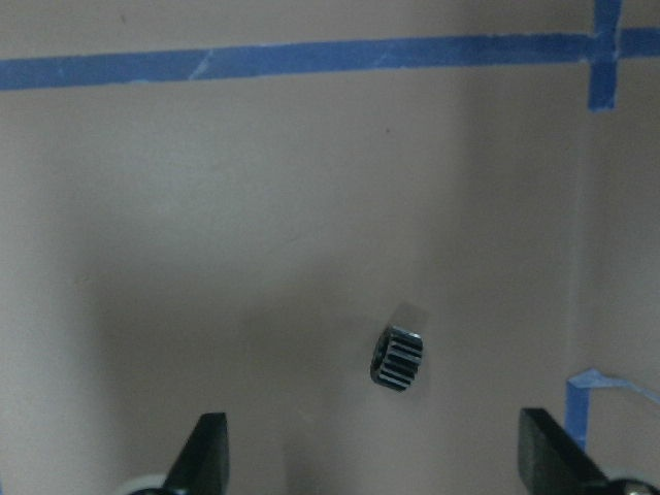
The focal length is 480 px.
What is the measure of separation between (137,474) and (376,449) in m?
0.10

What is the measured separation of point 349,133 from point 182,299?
88 mm

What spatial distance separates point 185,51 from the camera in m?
0.16

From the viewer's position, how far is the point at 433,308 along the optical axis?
0.19 meters

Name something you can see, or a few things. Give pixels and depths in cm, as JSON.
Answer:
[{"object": "bearing gear", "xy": [398, 357], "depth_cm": 18.0}]

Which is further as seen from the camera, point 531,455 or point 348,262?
point 348,262

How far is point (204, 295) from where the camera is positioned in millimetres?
182

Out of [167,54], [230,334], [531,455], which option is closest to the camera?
[531,455]

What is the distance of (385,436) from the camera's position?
0.20 m

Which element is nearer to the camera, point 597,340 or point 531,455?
point 531,455

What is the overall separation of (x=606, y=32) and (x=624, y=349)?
121 millimetres

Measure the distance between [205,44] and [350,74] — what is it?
1.98 inches

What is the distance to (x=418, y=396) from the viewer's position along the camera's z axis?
19.4 cm

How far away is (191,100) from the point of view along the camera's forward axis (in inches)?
6.56

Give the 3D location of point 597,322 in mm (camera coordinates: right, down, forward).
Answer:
(105, 29, 189)

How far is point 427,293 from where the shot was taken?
184 mm

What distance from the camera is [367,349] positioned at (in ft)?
0.62

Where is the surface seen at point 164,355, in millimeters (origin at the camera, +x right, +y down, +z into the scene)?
(-66, 41, 187)
